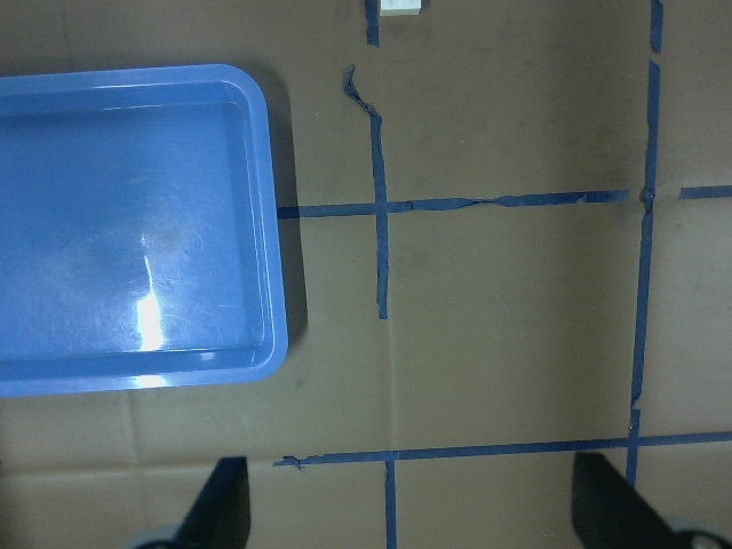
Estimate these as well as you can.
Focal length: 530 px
pixel (211,208) camera range	46 cm
depth of pixel (161,151)	45 cm
range to pixel (705,138)	46 cm
distance pixel (211,208) to pixel (705,138)	43 cm
